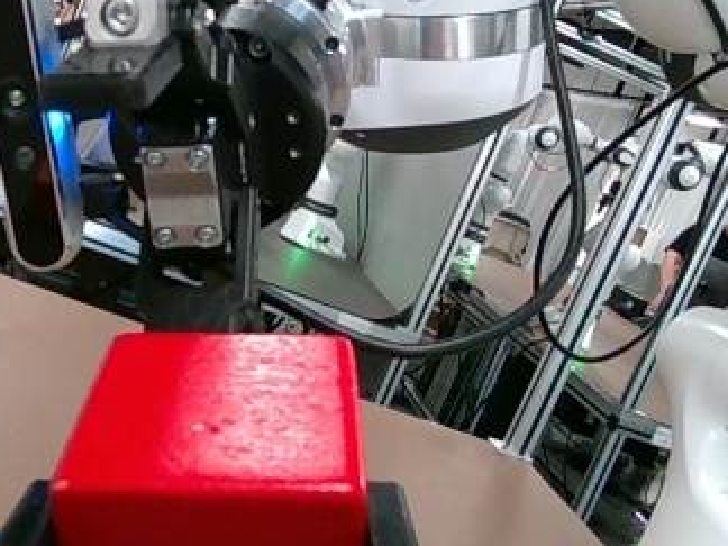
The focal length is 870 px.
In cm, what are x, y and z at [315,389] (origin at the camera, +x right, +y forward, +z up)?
(-0.9, 15.7, -2.1)

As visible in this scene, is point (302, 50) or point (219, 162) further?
point (302, 50)

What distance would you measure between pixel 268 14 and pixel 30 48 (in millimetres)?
108

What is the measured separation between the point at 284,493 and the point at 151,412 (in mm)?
31

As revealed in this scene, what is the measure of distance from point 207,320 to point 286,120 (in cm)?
8.3

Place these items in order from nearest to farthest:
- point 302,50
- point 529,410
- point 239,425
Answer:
point 239,425 → point 302,50 → point 529,410

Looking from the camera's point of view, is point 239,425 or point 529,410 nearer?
point 239,425

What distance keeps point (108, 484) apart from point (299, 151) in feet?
0.738

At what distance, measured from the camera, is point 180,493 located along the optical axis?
131 mm

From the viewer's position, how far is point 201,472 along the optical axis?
5.28 inches

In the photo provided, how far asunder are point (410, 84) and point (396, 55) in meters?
0.015

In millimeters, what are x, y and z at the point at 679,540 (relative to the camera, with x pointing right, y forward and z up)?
(289, 866, -246)

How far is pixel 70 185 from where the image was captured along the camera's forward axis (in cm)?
26.8

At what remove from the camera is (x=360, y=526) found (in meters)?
0.136

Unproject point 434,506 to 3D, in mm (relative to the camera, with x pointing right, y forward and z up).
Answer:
(90, 1214, -311)

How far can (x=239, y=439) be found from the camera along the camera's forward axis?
0.468 ft

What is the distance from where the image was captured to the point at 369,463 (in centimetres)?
126.5

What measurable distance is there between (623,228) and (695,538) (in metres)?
0.812

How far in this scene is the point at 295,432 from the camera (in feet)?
0.477

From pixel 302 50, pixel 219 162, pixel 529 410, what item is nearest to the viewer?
pixel 219 162

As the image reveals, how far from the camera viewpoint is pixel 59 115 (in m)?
0.252

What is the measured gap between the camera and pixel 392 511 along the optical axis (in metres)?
0.152

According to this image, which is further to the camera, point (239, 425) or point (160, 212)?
point (160, 212)
